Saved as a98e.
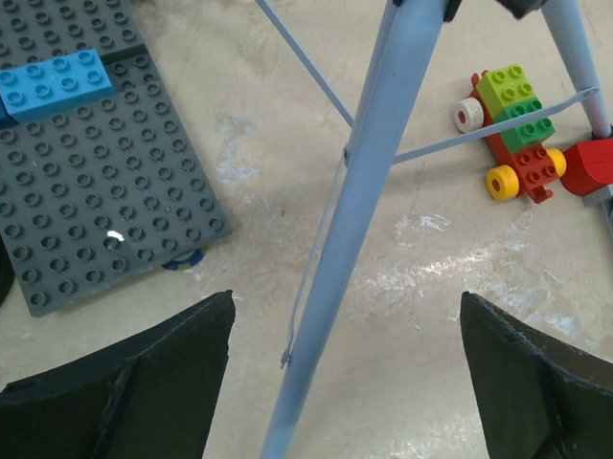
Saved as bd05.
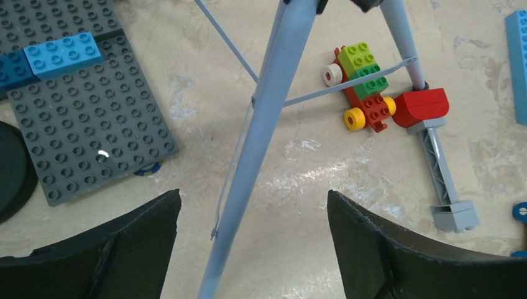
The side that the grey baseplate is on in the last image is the left.
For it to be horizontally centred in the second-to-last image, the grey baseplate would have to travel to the right.
